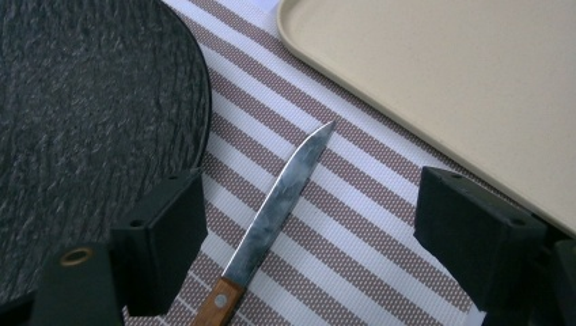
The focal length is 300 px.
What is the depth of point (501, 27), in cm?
21.4
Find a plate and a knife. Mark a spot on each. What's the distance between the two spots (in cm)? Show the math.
Plate: pixel (88, 122), depth ≈ 18.4 cm
Knife: pixel (279, 197), depth ≈ 17.3 cm
Difference across the image ≈ 12.8 cm
Depth difference = 18.4 - 17.3 = 1.1 cm
Straight-line distance = √(difference across the image² + depth difference²) = √(12.8² + 1.1²) = 12.8 cm
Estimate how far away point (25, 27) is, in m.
0.196
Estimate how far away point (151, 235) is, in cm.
6.5
